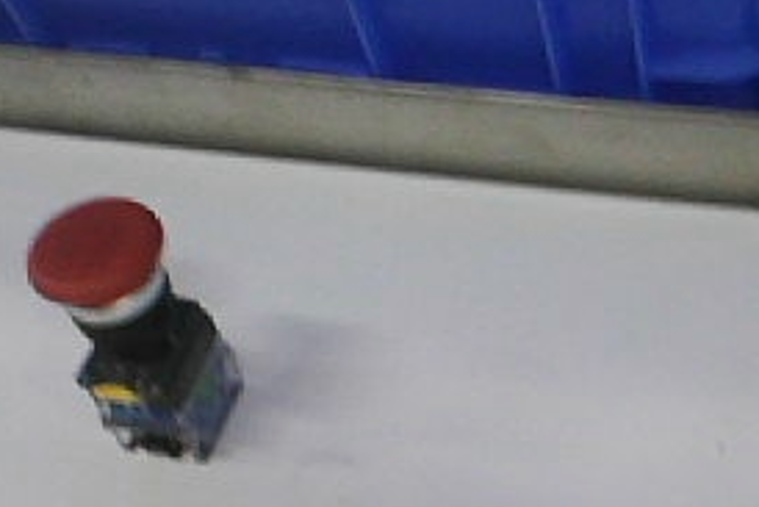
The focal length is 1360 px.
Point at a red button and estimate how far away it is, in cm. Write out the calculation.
Position in the image: (92, 256)
Opposite edges: (29, 252), (159, 252)
Apparent size = 159 − 29 = 130 px
True size ≈ 3.7 cm
Depth = focal length × true size / apparent size = 1360 × 3.7 / 130 = 38.7 cm
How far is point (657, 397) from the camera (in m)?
0.407
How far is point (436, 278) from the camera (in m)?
0.451
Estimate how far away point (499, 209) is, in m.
0.466
